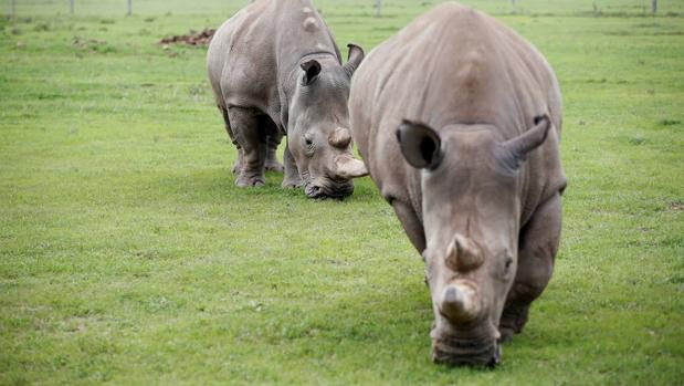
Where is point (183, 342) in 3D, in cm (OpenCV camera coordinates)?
(-107, 101, 1591)

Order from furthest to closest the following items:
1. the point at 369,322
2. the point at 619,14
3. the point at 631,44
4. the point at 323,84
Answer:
the point at 619,14
the point at 631,44
the point at 323,84
the point at 369,322

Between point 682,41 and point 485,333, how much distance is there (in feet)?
140

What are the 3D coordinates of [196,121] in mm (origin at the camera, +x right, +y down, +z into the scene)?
(-2378, -1171, 38344)

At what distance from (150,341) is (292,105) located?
1017 cm

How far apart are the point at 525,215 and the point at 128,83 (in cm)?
3159

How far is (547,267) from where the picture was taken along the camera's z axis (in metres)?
14.7

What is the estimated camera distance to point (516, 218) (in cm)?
1356

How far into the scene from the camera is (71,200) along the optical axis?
87.2ft

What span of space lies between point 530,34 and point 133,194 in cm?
3246

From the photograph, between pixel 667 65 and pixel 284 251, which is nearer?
pixel 284 251

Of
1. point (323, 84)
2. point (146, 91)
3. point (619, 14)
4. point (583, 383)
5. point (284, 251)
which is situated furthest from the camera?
point (619, 14)

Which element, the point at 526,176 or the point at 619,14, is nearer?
the point at 526,176

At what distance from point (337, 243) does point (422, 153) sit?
8653 millimetres

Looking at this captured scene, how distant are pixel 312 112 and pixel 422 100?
35.6ft

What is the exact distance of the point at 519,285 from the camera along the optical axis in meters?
14.7

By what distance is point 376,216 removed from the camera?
961 inches

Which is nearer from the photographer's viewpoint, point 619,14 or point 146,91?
point 146,91

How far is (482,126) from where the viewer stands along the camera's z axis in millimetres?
13758

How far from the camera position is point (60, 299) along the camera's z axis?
18297 mm

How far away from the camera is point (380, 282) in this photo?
19156 mm

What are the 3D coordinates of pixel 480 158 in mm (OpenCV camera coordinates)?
(779, -193, 13273)

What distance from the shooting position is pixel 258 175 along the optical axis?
28.6 metres
